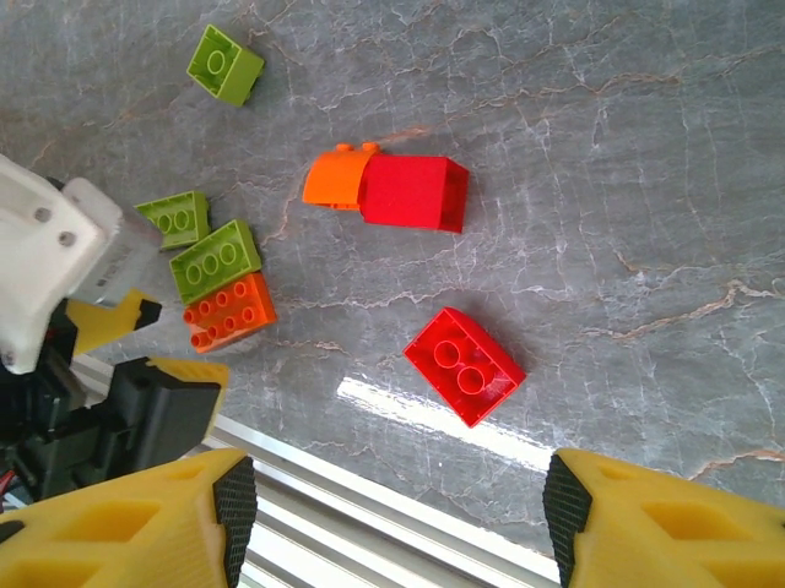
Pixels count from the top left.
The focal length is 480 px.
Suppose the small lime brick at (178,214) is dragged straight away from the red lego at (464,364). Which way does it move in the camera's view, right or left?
left

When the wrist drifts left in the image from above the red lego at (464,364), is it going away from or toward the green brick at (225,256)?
toward

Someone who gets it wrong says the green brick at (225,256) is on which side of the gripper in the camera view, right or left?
right

